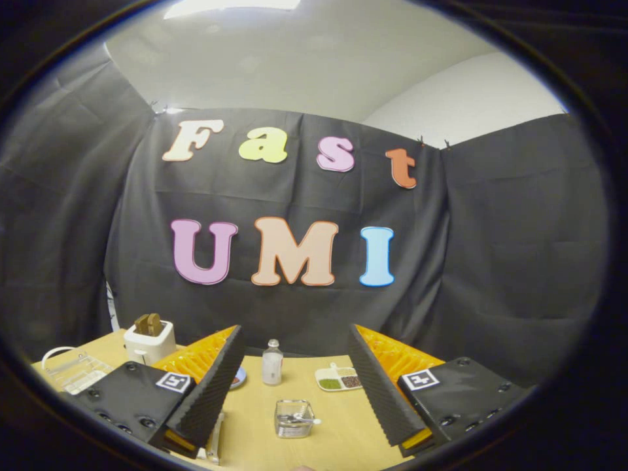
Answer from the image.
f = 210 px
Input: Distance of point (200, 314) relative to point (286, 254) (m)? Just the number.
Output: 0.479
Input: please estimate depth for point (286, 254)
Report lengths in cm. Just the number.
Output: 88.0
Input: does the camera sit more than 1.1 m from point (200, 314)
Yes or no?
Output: No
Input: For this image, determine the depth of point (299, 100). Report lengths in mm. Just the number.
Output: 2193
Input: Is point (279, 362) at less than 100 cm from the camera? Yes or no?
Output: Yes
